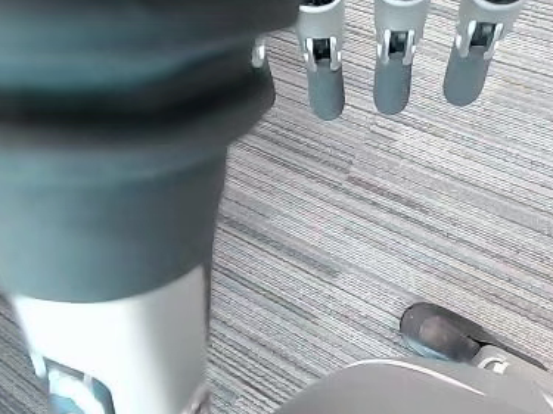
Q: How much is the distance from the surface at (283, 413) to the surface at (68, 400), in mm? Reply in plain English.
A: The Euclidean distance from the surface at (283, 413) to the surface at (68, 400) measures 56 millimeters.
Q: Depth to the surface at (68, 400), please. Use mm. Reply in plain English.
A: From the look of it, the surface at (68, 400) is 64 millimeters from the camera.
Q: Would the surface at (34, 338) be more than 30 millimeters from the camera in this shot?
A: yep
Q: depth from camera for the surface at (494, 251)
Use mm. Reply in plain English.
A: The image puts the surface at (494, 251) at a depth of 547 millimeters.
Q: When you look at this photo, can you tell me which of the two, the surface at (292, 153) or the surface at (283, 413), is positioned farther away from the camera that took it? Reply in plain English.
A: Between the surface at (292, 153) and the surface at (283, 413), the more distant from the lens is the surface at (292, 153).
